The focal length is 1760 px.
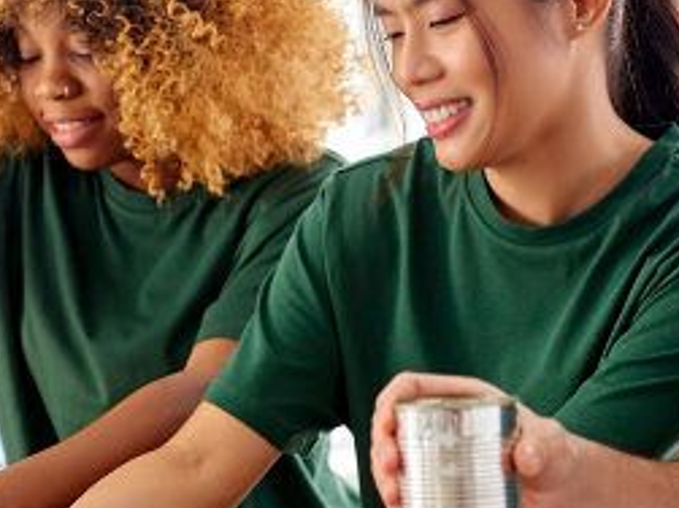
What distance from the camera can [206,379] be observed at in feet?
5.96

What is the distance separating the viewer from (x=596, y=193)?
5.18 ft

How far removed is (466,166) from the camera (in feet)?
5.13

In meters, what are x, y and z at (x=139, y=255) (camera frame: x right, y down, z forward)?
(-0.22, 0.00, 1.94)

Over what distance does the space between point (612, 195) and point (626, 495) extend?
317 mm

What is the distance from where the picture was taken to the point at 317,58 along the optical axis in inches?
78.6

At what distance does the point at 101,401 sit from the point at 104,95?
0.33 metres

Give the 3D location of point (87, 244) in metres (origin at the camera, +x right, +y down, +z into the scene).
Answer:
(-0.28, -0.01, 1.98)

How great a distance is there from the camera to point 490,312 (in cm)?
161

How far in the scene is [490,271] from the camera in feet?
5.27

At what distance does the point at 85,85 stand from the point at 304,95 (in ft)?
0.80

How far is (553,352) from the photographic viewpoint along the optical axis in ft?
5.10

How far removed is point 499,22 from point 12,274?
0.74 m

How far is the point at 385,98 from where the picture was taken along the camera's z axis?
6.42 ft

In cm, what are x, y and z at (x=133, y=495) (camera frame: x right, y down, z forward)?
(-19, 22, 160)

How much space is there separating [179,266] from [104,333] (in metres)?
0.11

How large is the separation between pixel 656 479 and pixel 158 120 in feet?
2.38

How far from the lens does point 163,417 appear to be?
1.80 metres
